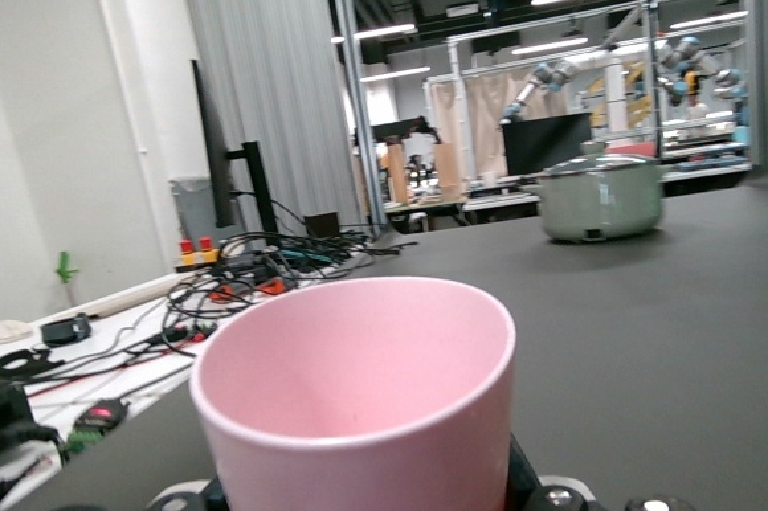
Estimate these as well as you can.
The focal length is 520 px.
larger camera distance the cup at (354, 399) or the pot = The pot
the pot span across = 0.233 meters
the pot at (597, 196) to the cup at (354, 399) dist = 0.923 meters
